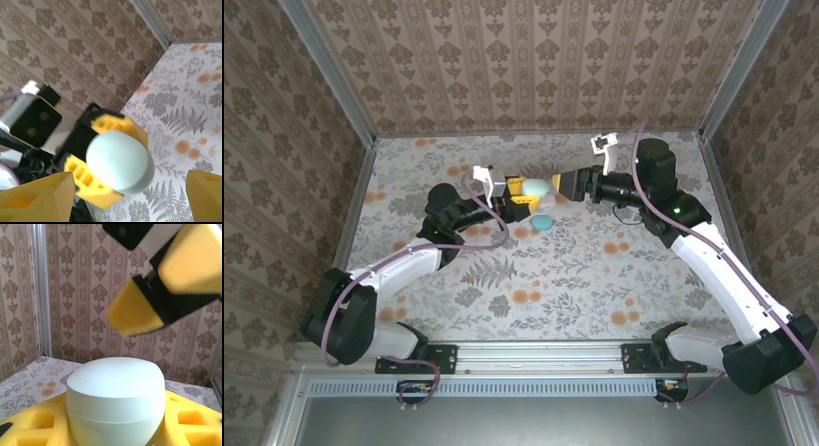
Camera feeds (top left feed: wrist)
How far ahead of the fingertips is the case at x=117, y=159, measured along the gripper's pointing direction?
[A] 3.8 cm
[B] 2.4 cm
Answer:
[A] 3.8 cm
